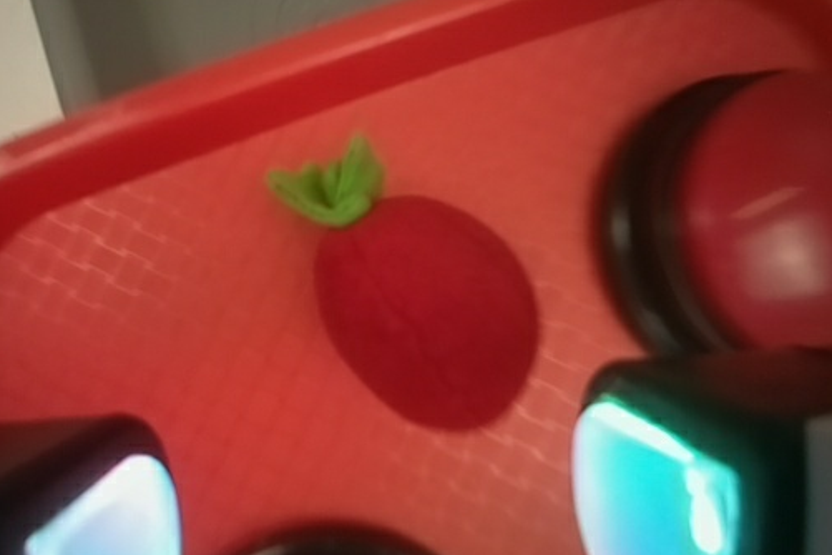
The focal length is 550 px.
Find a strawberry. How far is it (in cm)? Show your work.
Position in the image: (425, 298)
Endpoints: (358, 136), (477, 425)
Apparent size = sqrt((477 - 358)**2 + (425 - 136)**2) = 313 px
Physical size ~ 6.7 cm
Depth = focal length * physical size / apparent size = 550 * 6.7 / 313 = 11.8 cm
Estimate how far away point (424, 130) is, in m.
0.154
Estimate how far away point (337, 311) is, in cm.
11.5
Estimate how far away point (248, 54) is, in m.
0.143
